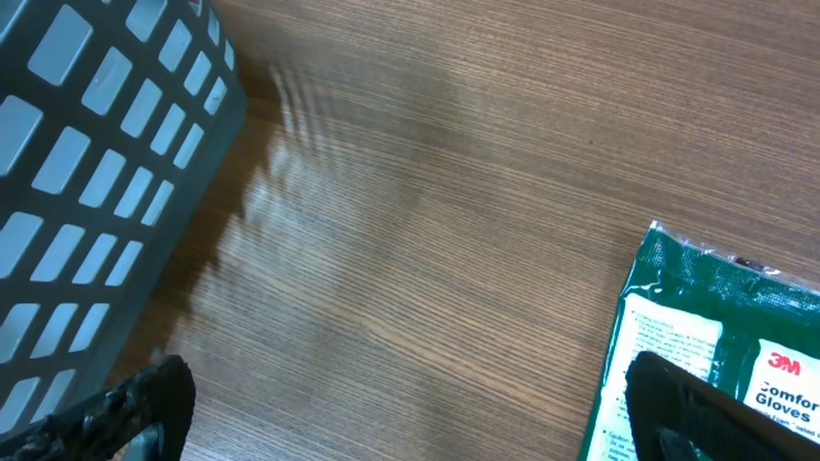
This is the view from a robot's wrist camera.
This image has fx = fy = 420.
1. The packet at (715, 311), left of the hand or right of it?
right
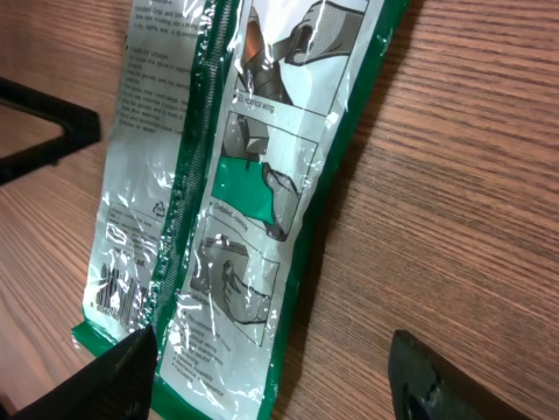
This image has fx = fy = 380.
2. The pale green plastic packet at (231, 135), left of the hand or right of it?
left
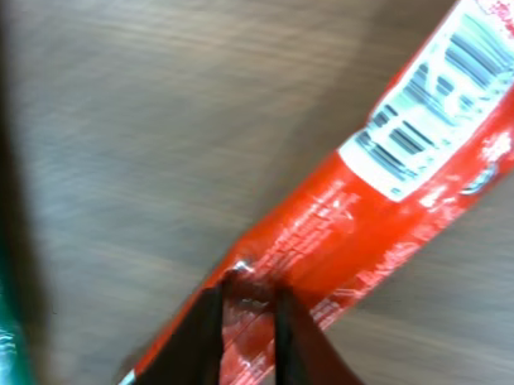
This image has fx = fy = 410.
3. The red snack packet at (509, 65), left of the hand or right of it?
right
